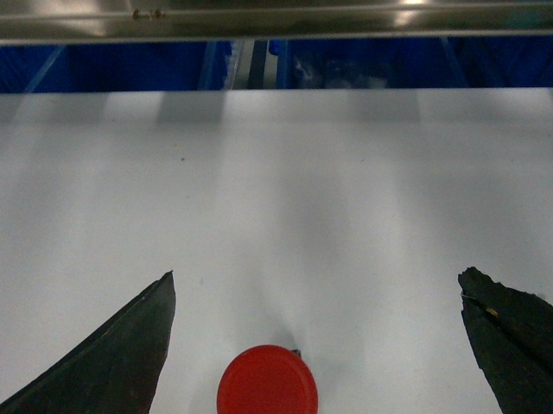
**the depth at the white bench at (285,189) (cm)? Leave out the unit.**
25.1

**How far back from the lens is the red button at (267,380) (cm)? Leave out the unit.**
12.5

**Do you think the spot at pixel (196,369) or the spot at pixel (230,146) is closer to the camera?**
spot at pixel (196,369)

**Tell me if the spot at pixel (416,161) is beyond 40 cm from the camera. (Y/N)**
N

